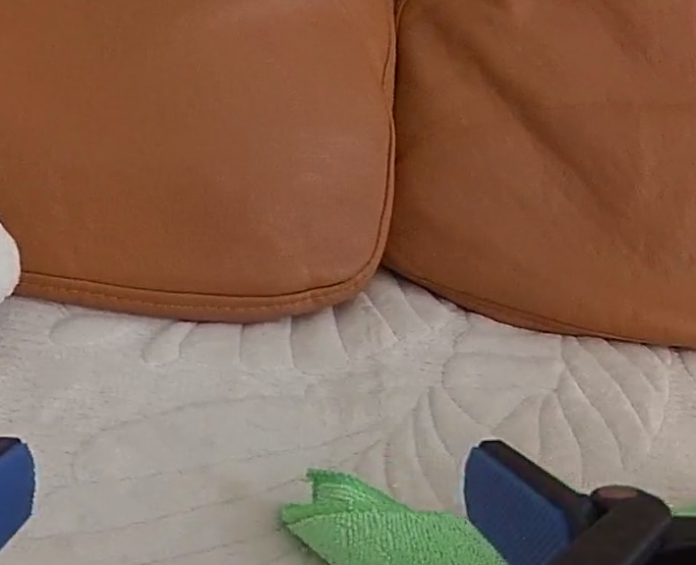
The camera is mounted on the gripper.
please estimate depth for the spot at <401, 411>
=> 32.7 cm
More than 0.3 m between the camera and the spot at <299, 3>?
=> yes
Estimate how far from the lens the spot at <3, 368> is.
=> 28.6 cm
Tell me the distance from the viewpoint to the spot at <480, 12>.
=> 40.9 cm
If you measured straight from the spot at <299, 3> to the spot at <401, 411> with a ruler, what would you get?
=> 21.4 cm
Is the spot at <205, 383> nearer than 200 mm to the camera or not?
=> no
